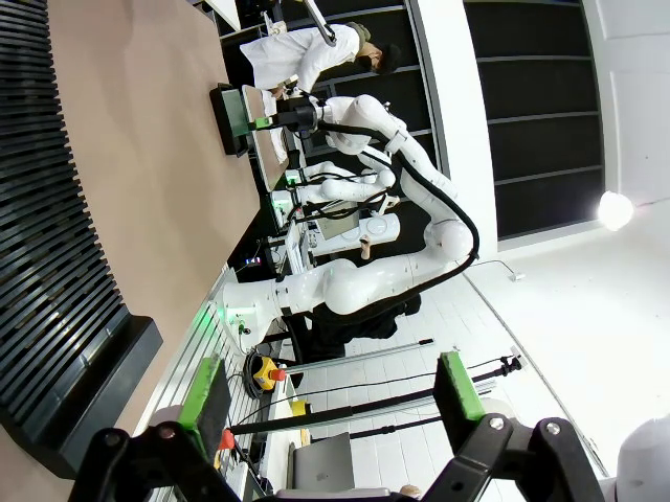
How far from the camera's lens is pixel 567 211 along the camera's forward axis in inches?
208.32

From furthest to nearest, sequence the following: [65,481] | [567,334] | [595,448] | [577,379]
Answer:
1. [567,334]
2. [577,379]
3. [595,448]
4. [65,481]

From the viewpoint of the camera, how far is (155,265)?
440 mm

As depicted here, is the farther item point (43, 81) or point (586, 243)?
point (586, 243)

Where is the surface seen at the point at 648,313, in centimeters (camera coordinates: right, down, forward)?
(359.6, 64.8, 324.6)

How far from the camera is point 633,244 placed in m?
4.46

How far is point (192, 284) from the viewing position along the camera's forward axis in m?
0.54

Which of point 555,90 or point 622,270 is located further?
point 555,90

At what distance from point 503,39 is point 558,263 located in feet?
10.58

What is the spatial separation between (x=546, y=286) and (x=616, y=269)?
44.46 inches

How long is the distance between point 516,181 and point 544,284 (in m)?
1.64

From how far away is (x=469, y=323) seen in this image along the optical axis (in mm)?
4170

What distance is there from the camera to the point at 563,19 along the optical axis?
160.33 inches

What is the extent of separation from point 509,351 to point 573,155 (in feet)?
11.35

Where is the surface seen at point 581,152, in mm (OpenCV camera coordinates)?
(3854, -1634, 4897)

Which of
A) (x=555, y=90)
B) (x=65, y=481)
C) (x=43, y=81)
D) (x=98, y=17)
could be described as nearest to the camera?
(x=65, y=481)

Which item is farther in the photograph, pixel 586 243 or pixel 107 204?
pixel 586 243

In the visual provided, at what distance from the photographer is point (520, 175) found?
5061mm

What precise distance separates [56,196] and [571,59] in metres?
6.24

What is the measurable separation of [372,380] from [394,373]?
24.2 centimetres

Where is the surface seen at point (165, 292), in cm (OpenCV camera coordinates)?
(-21.5, 4.5, 45.0)

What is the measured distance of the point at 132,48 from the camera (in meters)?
0.43

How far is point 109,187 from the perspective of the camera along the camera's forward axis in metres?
0.36
